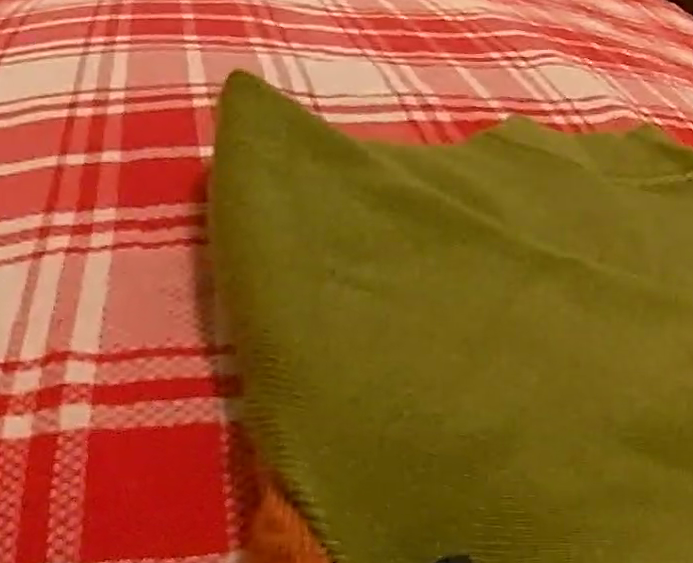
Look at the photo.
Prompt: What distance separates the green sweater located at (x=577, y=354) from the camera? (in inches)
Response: 6.7 in

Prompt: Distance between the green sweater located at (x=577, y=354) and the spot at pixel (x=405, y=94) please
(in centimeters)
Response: 18.7 cm

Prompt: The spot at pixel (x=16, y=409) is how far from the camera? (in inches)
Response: 5.0 in

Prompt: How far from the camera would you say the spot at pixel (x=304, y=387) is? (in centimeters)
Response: 12.8 cm

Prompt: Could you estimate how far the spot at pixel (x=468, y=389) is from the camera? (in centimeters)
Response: 14.5 cm

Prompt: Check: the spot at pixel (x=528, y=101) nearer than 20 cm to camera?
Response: no

